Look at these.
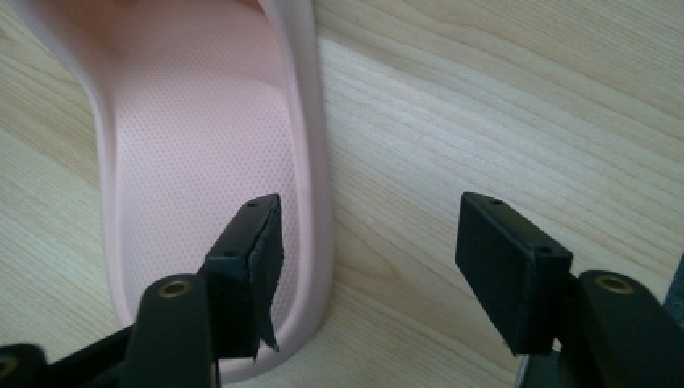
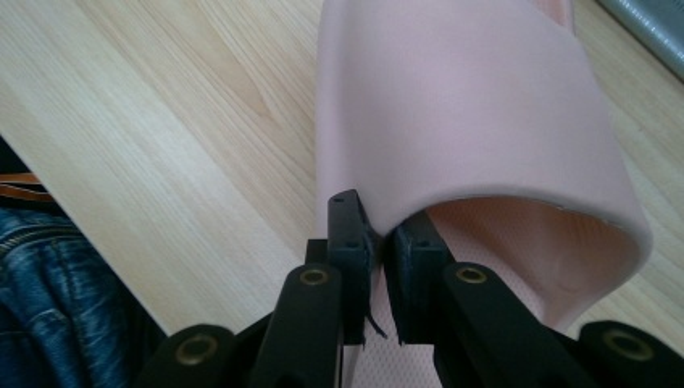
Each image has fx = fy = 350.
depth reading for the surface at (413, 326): 7.5 cm
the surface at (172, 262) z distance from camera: 19.1 cm
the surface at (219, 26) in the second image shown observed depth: 19.5 cm
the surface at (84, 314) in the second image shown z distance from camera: 23.5 cm
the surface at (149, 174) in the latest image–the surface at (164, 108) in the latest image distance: 3.8 cm
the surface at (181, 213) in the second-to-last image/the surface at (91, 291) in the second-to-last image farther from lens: the surface at (91, 291) in the second-to-last image
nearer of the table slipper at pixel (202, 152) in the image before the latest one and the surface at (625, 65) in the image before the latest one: the table slipper at pixel (202, 152) in the image before the latest one
